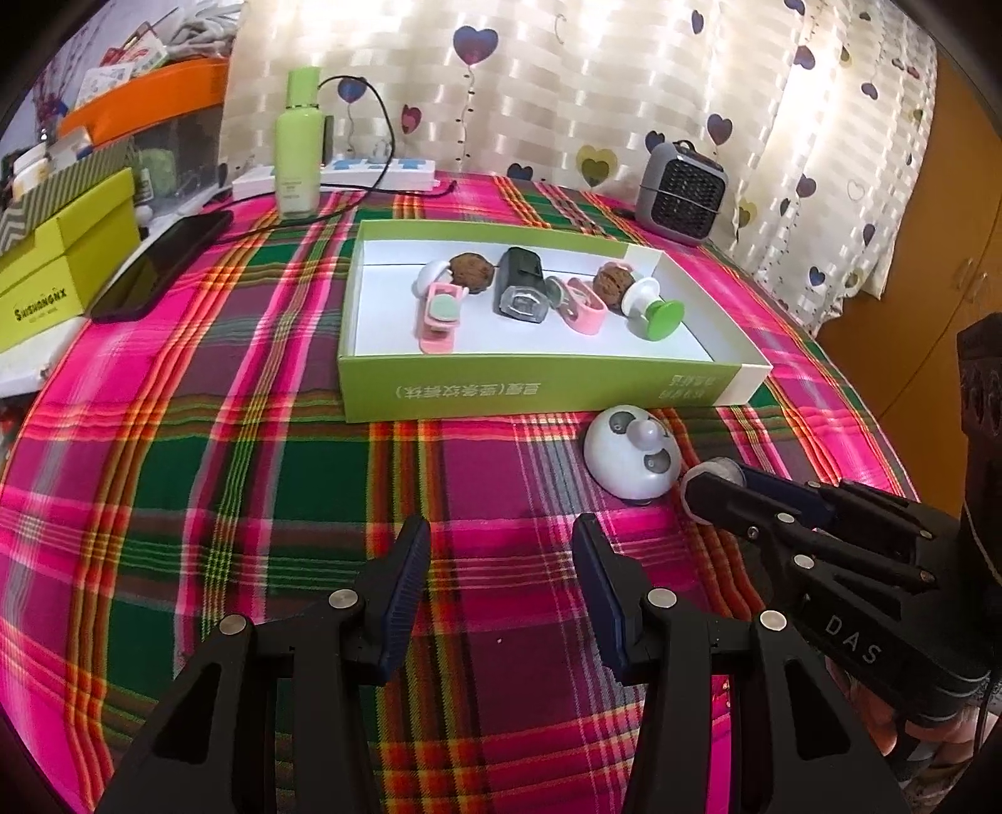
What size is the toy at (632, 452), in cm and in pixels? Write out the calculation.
Real size ~ 3.8 cm
Endpoints: (605, 491), (656, 419)
Apparent size = sqrt((656 - 605)**2 + (491 - 419)**2) = 88 px
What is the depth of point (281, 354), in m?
0.174
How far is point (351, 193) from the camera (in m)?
0.351
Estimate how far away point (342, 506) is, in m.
0.132
